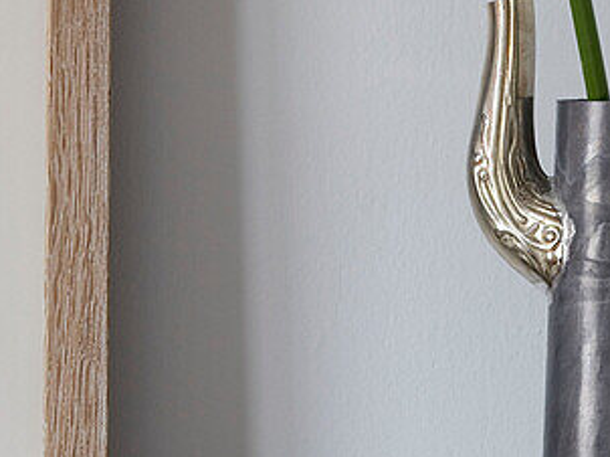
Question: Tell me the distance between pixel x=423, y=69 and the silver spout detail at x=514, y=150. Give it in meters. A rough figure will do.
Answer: About 0.09 m.

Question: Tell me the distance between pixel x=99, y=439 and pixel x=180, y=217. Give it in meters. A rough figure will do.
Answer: About 0.08 m.

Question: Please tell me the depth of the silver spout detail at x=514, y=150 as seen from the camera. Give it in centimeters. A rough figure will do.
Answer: About 97 cm.

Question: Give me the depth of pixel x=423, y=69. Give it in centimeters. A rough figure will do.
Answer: About 105 cm.

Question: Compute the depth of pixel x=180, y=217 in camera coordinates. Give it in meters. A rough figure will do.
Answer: About 1.05 m.

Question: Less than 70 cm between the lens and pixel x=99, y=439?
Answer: No.

